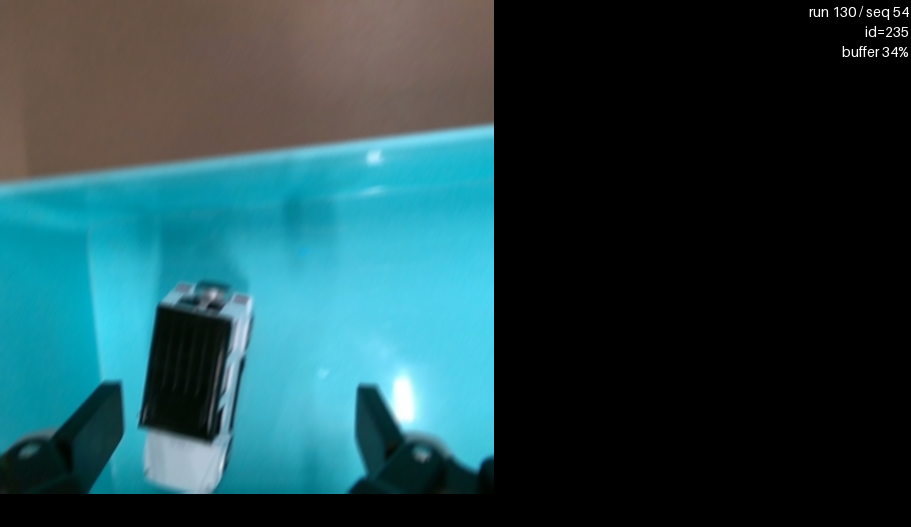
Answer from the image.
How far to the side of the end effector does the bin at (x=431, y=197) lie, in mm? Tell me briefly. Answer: It's 102 mm right.
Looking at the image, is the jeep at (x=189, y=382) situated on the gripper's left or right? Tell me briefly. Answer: I'd say left.
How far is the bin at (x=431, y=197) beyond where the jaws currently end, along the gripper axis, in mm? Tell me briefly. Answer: Around 67 mm to go.
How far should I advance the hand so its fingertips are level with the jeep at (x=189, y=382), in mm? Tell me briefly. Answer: Around 20 mm to go.
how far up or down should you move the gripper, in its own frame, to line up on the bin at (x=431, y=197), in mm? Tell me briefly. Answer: 81 mm up relative to the gripper axis.
